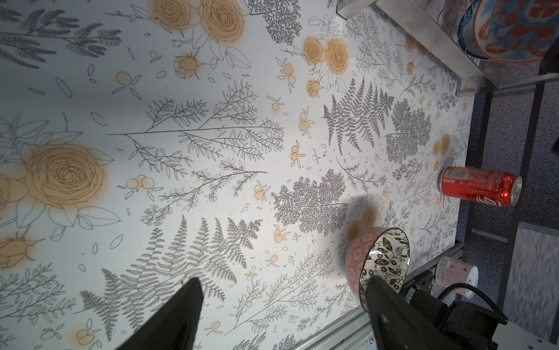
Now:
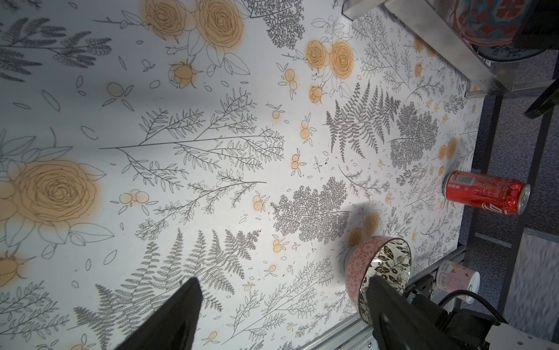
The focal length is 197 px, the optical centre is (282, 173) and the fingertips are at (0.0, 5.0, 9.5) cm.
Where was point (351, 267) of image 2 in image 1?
[351, 257]
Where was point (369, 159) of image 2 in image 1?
[365, 153]
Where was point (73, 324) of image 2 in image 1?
[79, 308]
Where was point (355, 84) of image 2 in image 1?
[351, 79]
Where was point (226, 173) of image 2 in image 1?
[229, 162]
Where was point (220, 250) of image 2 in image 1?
[222, 238]
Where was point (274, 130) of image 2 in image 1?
[274, 122]
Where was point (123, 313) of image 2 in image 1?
[128, 298]
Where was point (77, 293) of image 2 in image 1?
[84, 277]
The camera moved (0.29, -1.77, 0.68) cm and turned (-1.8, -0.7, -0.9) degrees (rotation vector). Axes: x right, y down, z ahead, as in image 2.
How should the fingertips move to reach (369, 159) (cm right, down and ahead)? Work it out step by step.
Same point in image 1: (365, 153)
Lens distortion: small
Without the rotation = (365, 153) rotated by (1.8, 0.7, 0.9) degrees = (369, 148)
Shift in y = 148 - 159 = -11 px
Pixels from centre = 148 - 173 = -25 px
Depth = (focal length * move down - pixels from centre * move ahead) / shift = (197 * (-1.77) - (-25) * 0.68) / (-11) = (-348.69 - (-17)) / (-11) = -331.69 / (-11) = 30.2 cm
Right of the camera ~ 13.3 cm
Down from the camera ~ -2.0 cm
Offset = (right, down, depth) - fingertips = (13.3, -2.0, 30.2) - (0.0, 5.0, 9.5) = (13.3, -7.0, 20.7) cm
Between the fingers? no
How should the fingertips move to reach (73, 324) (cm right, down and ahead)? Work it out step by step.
Same point in image 1: (79, 308)
Lens distortion: small
Without the rotation = (79, 308) rotated by (1.8, 0.7, 0.9) degrees = (86, 294)
Shift in y = 294 - 324 = -30 px
Pixels from centre = 294 - 173 = 121 px
Depth = (focal length * move down - pixels from centre * move ahead) / shift = (197 * (-1.77) - 121 * 0.68) / (-30) = (-348.69 - 82.28) / (-30) = -430.97 / (-30) = 14.4 cm
Right of the camera ~ -15.3 cm
Down from the camera ~ 10.4 cm
Offset = (right, down, depth) - fingertips = (-15.3, 10.4, 14.4) - (0.0, 5.0, 9.5) = (-15.3, 5.4, 4.9) cm
Between the fingers? no
